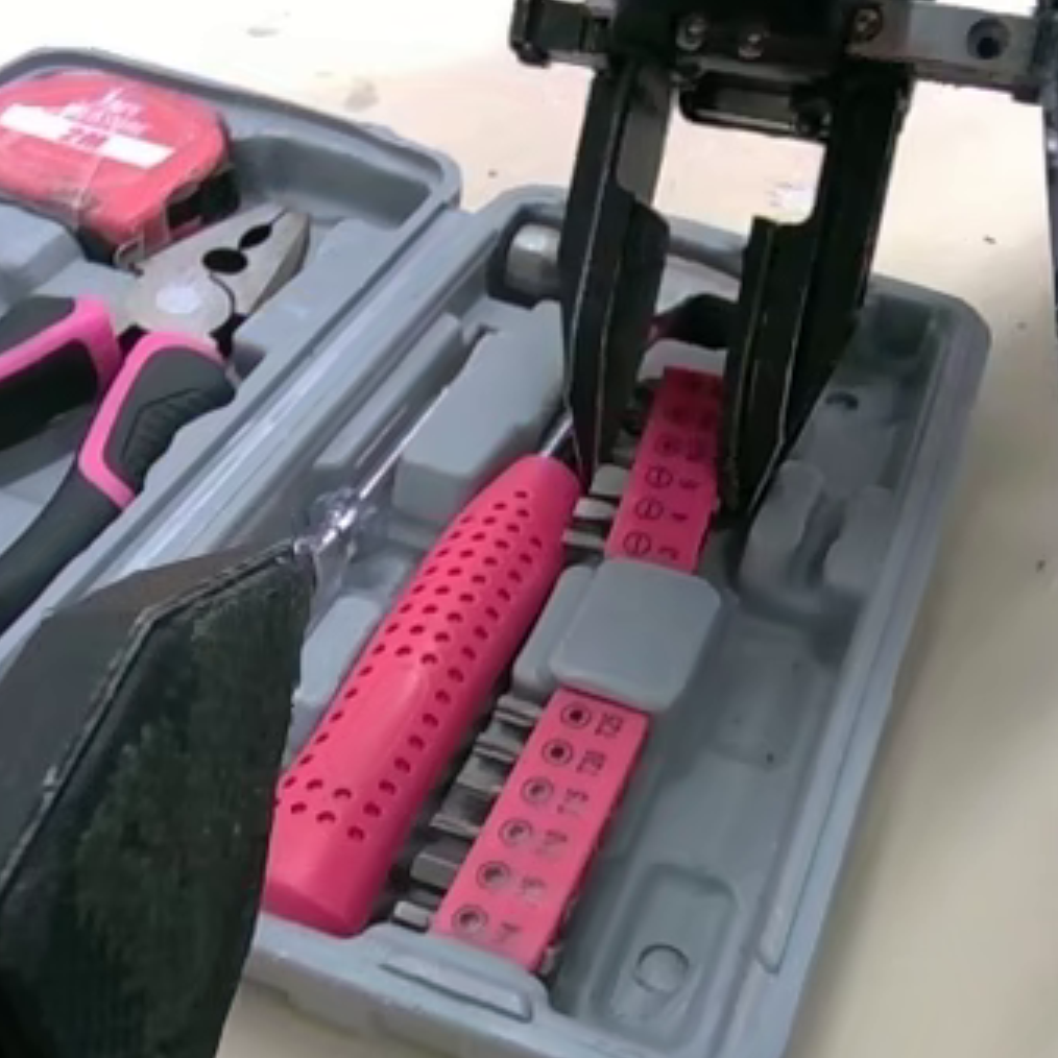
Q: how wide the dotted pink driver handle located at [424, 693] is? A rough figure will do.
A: 21 mm
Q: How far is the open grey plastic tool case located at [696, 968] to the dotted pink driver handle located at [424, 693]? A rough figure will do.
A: 58 mm
